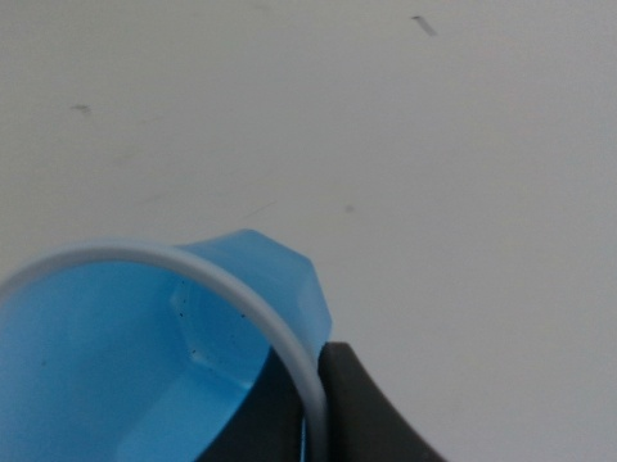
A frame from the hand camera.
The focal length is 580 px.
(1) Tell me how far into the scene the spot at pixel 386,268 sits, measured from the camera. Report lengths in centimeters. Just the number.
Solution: 33.9
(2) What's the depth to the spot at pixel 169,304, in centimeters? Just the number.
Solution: 19.5
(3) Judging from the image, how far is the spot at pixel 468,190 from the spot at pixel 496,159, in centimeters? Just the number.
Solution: 2.3
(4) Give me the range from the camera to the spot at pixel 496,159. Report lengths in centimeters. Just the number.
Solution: 33.6
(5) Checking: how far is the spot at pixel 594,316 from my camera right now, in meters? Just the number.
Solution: 0.325
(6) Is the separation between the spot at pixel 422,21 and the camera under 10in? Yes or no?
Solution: no
